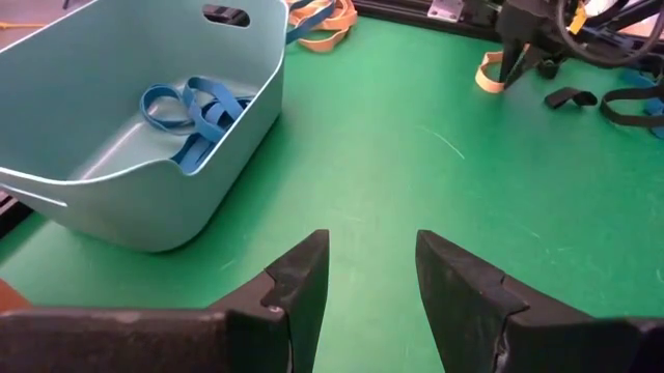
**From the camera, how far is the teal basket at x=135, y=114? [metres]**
0.378

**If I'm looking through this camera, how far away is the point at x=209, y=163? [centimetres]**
25.5

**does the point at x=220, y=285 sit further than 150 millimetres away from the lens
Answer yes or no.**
Yes.

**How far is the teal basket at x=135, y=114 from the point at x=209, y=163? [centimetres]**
19.1

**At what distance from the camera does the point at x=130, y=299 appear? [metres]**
0.259

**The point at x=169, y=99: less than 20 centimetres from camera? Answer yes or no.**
No.

